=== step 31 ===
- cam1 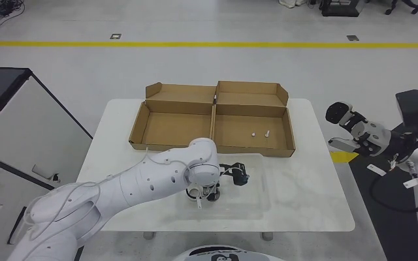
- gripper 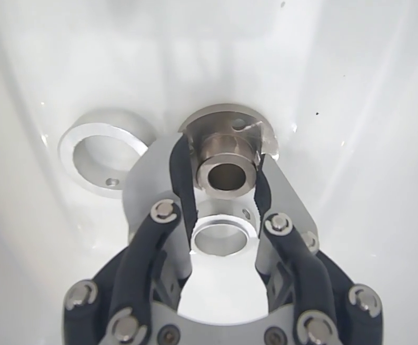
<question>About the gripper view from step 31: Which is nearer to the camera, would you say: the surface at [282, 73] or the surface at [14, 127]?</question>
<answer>The surface at [282, 73] is closer.</answer>
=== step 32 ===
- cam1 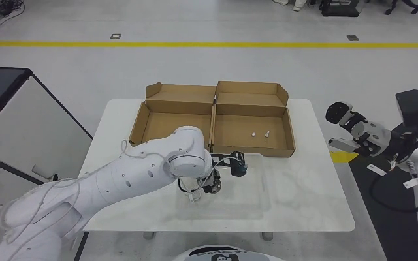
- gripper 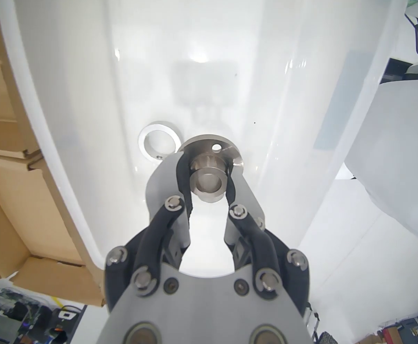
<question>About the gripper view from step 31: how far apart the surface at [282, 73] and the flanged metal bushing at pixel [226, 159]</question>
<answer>Estimated: 5cm.</answer>
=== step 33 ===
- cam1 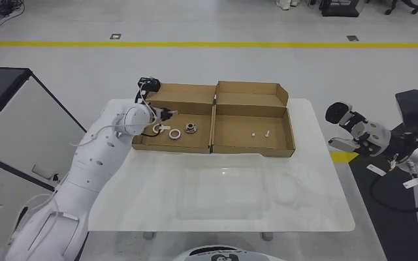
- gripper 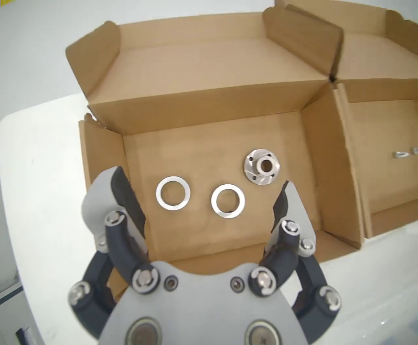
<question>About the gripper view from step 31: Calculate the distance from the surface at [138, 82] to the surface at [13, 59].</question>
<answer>Estimated: 6cm.</answer>
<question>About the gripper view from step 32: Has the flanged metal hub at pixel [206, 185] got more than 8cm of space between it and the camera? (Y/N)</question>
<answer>Y.</answer>
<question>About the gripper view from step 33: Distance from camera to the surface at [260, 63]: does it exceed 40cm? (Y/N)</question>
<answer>N.</answer>
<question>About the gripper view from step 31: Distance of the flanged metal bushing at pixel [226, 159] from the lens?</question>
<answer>Looks like 12cm.</answer>
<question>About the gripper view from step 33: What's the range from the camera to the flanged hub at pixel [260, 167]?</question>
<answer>It's roughly 22cm from the lens.</answer>
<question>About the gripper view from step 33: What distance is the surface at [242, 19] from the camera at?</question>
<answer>The depth is 31cm.</answer>
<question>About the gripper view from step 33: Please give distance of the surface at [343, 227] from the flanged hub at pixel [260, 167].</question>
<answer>Roughly 14cm.</answer>
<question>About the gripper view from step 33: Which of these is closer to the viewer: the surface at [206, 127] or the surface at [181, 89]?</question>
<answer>It's the surface at [181, 89].</answer>
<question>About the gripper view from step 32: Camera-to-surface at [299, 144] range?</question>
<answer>Maybe 20cm.</answer>
